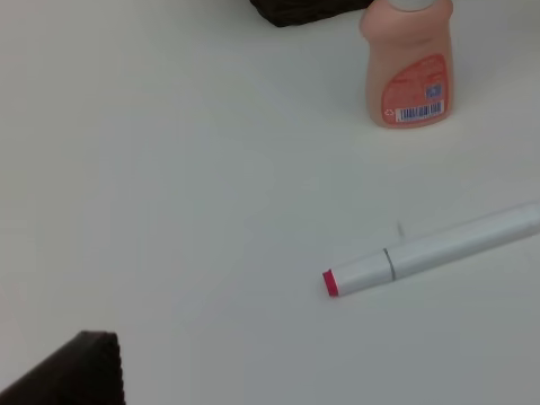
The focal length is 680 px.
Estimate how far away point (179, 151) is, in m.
0.453
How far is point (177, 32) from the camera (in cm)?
51.9
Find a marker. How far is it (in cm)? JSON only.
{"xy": [412, 257], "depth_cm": 38.0}
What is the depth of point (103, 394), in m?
0.102
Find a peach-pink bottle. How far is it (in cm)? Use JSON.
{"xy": [404, 24], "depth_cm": 37.6}
